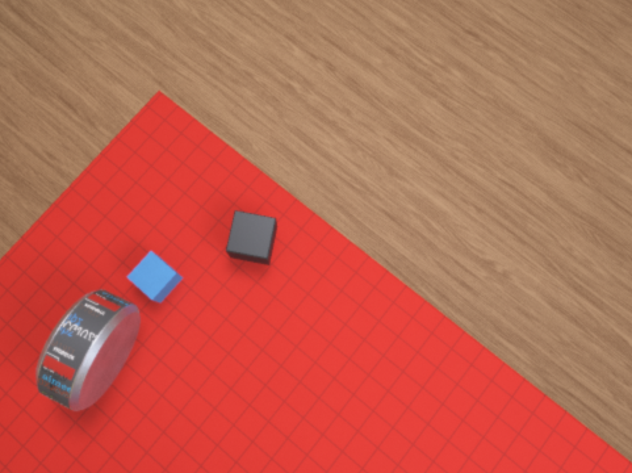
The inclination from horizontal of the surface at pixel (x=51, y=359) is 15 degrees.
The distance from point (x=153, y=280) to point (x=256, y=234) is 9 cm.
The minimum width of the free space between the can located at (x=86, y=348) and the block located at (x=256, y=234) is 8 cm.
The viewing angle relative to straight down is 12 degrees.
